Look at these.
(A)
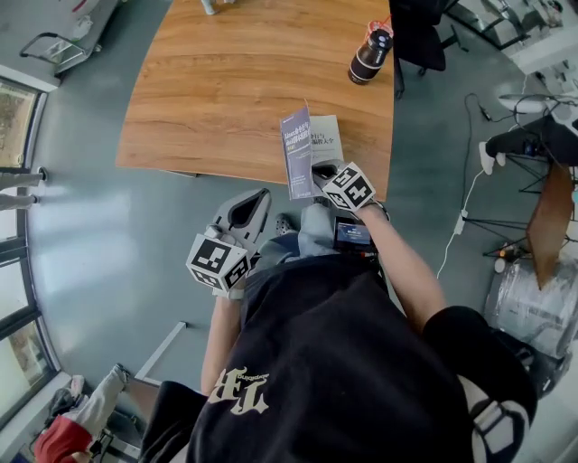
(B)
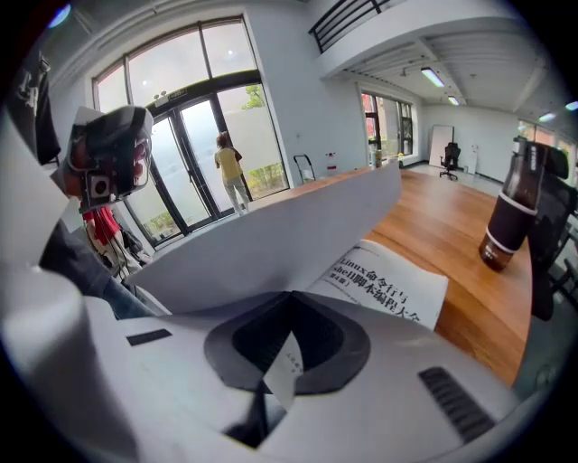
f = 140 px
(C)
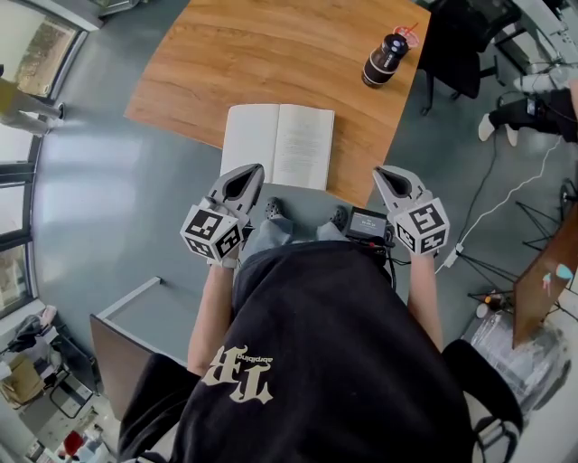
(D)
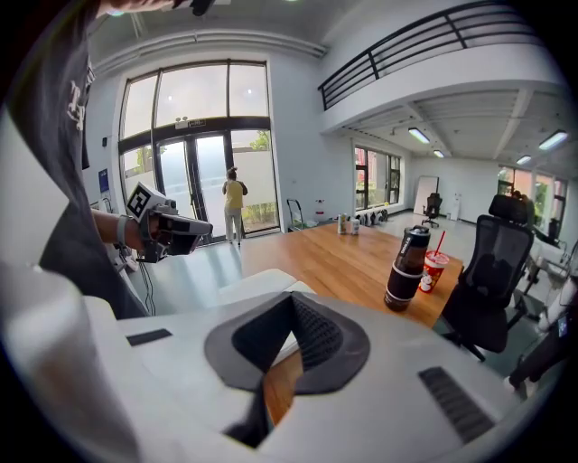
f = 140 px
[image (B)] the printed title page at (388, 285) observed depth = 156 mm.
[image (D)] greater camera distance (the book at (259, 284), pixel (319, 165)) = Pixel (319, 165).
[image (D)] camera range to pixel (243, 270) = 620 mm.
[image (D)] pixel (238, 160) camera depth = 2752 mm.
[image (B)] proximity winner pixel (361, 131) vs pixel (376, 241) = Pixel (376, 241).
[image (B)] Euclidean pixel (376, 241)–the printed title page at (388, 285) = 153 mm.
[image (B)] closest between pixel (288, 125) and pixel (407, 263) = Pixel (407, 263).
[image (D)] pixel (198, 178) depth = 2473 mm.
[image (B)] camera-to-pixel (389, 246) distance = 263 mm.
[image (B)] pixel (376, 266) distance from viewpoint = 182 mm.
